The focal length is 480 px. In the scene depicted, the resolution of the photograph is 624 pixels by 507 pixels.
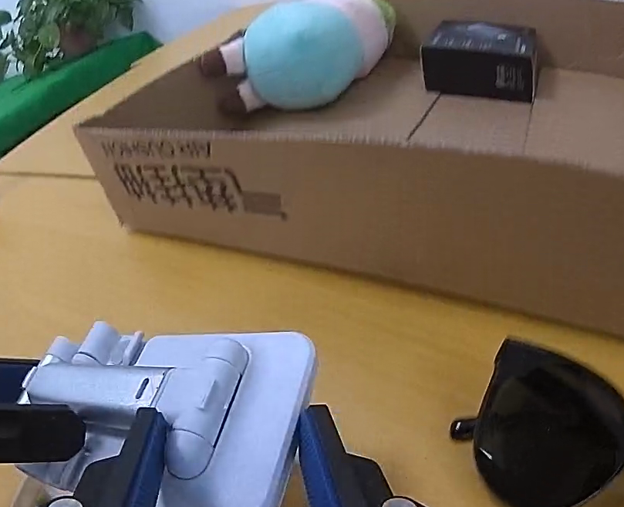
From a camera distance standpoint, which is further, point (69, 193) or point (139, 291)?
point (69, 193)

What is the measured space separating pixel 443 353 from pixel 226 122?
299 mm

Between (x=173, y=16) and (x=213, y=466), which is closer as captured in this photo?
(x=213, y=466)

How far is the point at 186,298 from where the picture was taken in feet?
0.883

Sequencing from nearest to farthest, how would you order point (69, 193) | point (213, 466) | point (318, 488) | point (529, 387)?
point (318, 488) < point (213, 466) < point (529, 387) < point (69, 193)

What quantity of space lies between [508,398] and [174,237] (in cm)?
24.4

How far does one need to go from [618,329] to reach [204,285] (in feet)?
0.735

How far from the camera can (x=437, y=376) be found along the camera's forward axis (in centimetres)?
19.5

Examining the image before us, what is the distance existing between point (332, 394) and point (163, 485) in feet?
0.335

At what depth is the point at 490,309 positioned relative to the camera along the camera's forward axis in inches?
8.52

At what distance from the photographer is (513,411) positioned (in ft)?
0.488

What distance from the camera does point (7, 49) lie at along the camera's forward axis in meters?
1.266

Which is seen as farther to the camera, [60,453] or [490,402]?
[490,402]

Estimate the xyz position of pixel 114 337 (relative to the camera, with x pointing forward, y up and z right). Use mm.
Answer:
(163, -31, -73)

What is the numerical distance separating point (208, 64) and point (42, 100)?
3.019 ft

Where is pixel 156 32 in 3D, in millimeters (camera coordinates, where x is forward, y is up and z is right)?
(1270, 679, -438)

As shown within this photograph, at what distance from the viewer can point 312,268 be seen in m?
0.266

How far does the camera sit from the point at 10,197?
1.580ft

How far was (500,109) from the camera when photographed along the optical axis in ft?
1.173

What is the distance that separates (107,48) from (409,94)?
1.124 metres

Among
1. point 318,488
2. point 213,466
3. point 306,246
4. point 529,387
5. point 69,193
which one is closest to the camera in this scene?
point 318,488

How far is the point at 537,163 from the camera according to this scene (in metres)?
0.153

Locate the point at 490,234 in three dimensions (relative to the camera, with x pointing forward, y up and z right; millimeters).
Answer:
(186, 8, 74)
